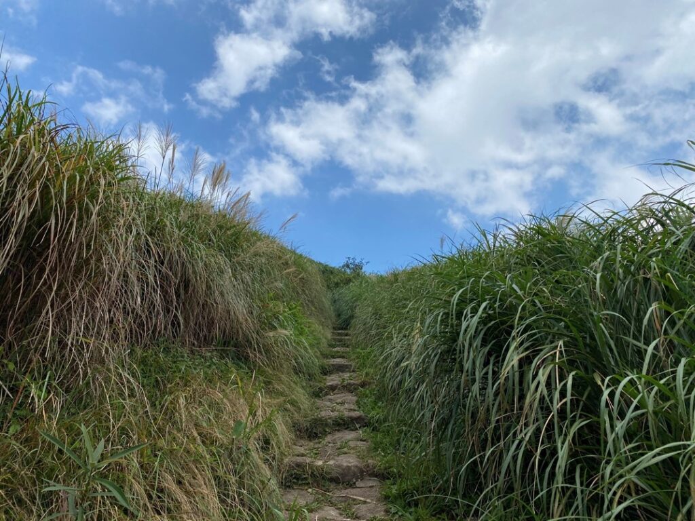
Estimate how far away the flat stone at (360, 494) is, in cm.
289.8
